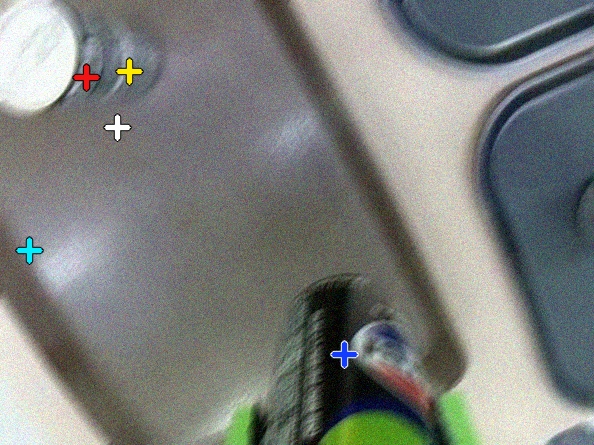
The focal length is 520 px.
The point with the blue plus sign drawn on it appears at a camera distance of 150 mm.
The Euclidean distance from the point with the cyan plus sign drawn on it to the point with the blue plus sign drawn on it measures 305 mm.
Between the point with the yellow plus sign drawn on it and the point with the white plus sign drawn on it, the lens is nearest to the point with the yellow plus sign drawn on it.
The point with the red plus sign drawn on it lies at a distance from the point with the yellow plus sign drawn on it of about 50 mm.
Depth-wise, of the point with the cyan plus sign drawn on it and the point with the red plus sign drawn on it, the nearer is the point with the red plus sign drawn on it.
